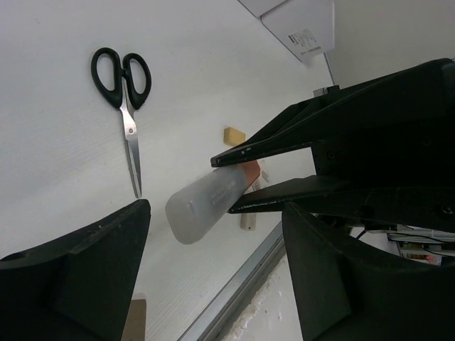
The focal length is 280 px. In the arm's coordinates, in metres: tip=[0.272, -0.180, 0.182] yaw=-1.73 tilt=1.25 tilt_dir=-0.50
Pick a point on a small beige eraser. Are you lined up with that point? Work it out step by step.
Small beige eraser: at (234, 138)
Where the gripper would land if lowered vertically: (96, 219)
Gap right in the image ≈ 0.174 m
Gap up in the image ≈ 0.122 m
Image right, in the arm's axes = (cos(yaw), sin(yaw)) = (cos(-1.73), sin(-1.73)) = (-0.159, -0.987)
Image up, in the arm's axes = (-sin(yaw), cos(yaw)) = (0.987, -0.159)
Move = gap right * image right + gap up * image up = 0.174 * (-0.159, -0.987) + 0.122 * (0.987, -0.159) = (0.093, -0.191) m
Target = tip + move = (0.272, -0.180) + (0.093, -0.191) = (0.365, -0.371) m
Length of the move = sqrt(0.093^2 + (-0.191)^2) = 0.212 m
Lined up (within 0.02 m)? 0.212 >= 0.02, so no
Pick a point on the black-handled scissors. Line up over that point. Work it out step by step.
Black-handled scissors: at (117, 96)
Where the gripper would land if lowered vertically: (96, 219)
Gap right in the image ≈ 0.002 m
Gap up in the image ≈ 0.124 m
Image right, in the arm's axes = (cos(yaw), sin(yaw)) = (cos(-1.73), sin(-1.73)) = (-0.159, -0.987)
Image up, in the arm's axes = (-sin(yaw), cos(yaw)) = (0.987, -0.159)
Move = gap right * image right + gap up * image up = 0.002 * (-0.159, -0.987) + 0.124 * (0.987, -0.159) = (0.122, -0.022) m
Target = tip + move = (0.272, -0.180) + (0.122, -0.022) = (0.394, -0.202) m
Length of the move = sqrt(0.122^2 + (-0.022)^2) = 0.124 m
Lined up before the move (within 0.02 m)? 0.124 >= 0.02, so no
